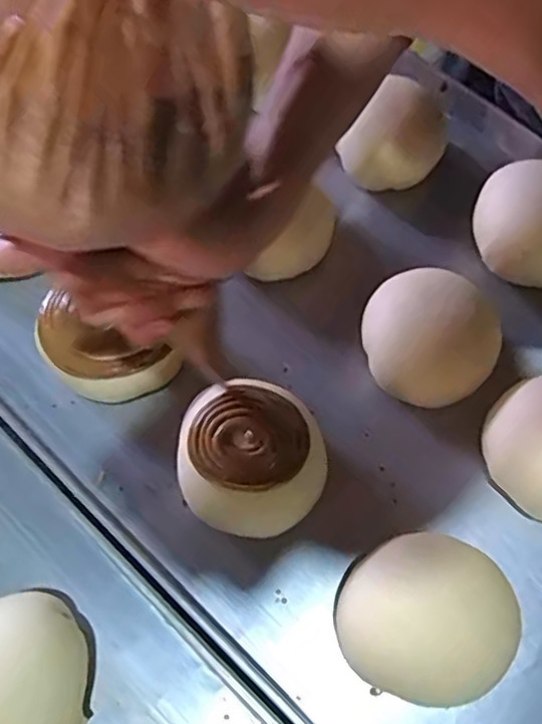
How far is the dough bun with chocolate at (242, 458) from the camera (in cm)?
37.5
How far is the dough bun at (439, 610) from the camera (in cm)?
34.9
